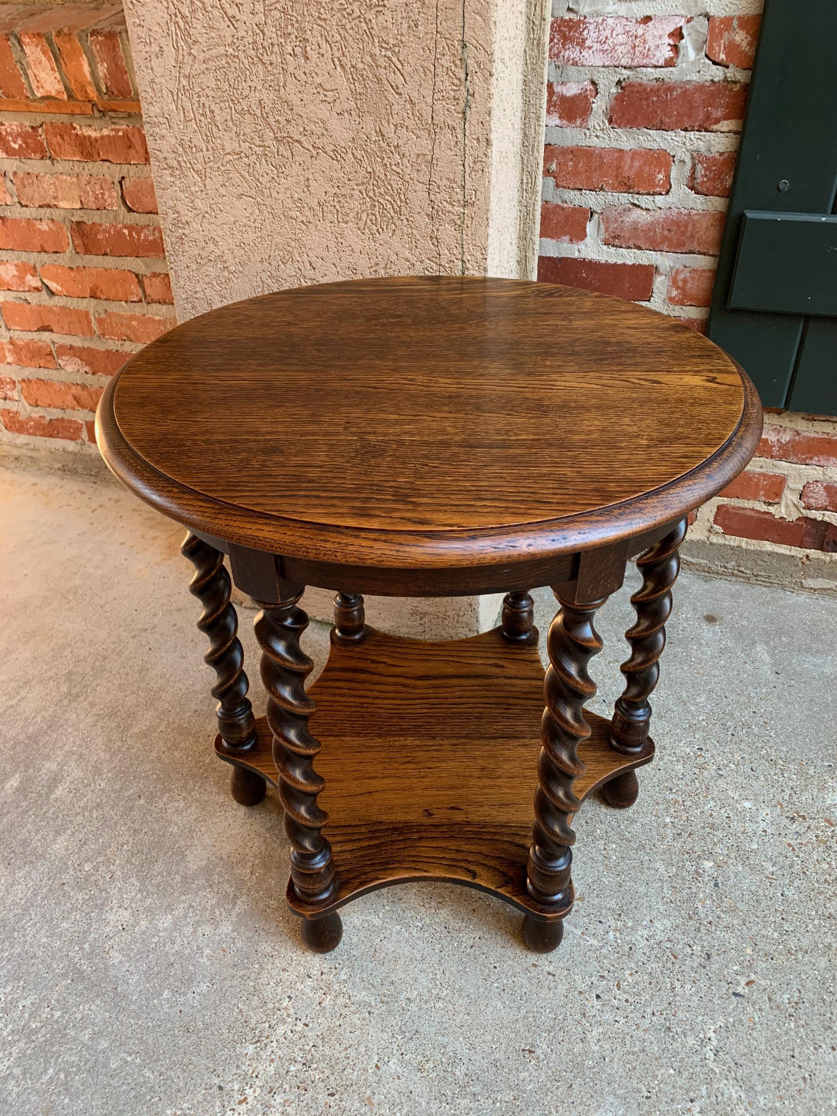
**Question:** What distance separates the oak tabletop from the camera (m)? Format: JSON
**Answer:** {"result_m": 1.08}

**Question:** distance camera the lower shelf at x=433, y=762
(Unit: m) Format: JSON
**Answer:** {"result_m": 1.42}

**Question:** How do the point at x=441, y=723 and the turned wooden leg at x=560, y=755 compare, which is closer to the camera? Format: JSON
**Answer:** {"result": "turned wooden leg at x=560, y=755"}

